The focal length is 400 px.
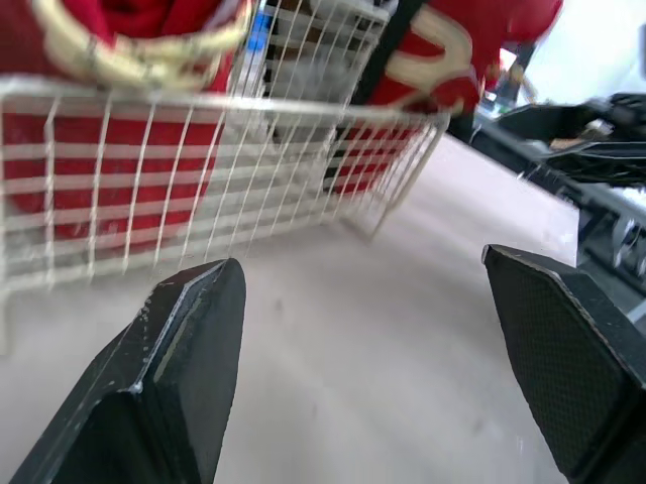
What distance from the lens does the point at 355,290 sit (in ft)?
0.800

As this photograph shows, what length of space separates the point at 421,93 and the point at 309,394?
175mm

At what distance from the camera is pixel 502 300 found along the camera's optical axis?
0.300 ft

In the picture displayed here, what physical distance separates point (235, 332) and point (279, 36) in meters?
0.234

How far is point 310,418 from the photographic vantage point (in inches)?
6.37

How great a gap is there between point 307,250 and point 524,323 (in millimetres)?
183

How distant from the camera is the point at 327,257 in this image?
0.850ft

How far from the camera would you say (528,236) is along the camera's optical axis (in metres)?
0.449

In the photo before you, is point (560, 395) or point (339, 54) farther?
point (339, 54)

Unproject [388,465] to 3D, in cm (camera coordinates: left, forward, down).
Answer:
(-2.4, 15.9, 8.8)

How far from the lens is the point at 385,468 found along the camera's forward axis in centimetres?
15.7

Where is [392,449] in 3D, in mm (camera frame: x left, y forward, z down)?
(-27, 165, 85)

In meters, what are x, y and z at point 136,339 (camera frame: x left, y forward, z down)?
(0.029, 0.061, 0.015)

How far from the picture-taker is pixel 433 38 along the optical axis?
0.698 feet

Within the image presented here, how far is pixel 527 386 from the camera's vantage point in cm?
7.9

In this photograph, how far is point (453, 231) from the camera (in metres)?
0.372

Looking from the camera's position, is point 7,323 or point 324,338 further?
point 324,338

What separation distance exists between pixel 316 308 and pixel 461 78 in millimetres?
150

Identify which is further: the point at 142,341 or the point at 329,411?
the point at 329,411

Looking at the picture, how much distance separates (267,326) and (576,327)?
14.7 centimetres

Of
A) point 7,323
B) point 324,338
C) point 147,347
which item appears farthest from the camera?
point 324,338

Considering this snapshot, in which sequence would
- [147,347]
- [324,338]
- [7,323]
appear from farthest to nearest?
[324,338] > [7,323] > [147,347]

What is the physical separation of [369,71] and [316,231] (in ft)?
0.351
